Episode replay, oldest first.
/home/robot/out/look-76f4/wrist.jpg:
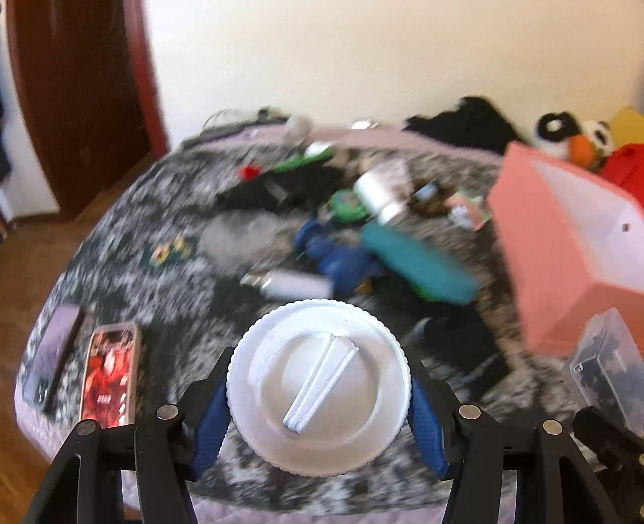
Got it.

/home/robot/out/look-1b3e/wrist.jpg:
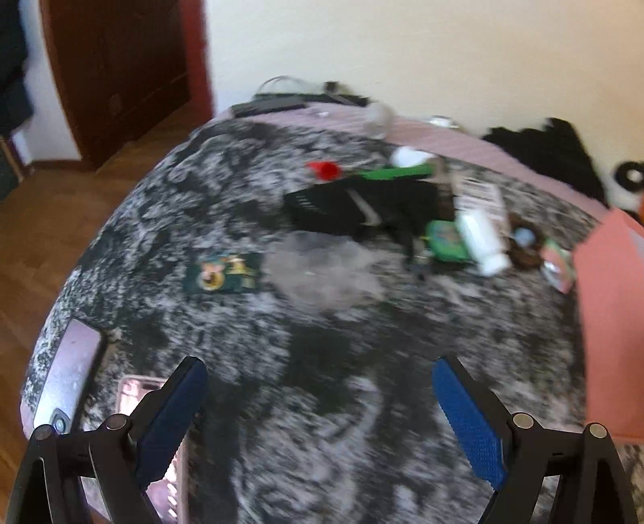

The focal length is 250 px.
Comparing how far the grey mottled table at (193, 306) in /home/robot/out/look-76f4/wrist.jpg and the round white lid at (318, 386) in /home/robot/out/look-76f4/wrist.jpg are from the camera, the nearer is the round white lid.
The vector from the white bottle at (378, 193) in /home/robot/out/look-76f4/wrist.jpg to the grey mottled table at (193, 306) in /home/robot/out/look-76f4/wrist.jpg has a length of 0.293 m.
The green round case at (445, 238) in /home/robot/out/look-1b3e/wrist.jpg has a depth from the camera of 0.304 m.
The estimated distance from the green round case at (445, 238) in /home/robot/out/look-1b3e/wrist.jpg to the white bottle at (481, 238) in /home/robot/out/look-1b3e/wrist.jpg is 0.048 m.
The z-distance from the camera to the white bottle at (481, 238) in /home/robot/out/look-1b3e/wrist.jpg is 0.289 m.
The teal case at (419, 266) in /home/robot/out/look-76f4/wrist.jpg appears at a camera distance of 0.276 m.
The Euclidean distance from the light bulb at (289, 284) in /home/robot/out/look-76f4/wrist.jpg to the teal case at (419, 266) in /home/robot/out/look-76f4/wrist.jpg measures 0.140 m.
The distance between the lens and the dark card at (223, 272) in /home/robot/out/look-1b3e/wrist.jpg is 0.284 m.
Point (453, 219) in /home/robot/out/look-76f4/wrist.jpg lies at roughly 0.382 m from the camera.
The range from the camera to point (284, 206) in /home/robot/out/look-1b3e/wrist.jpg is 0.353 m.
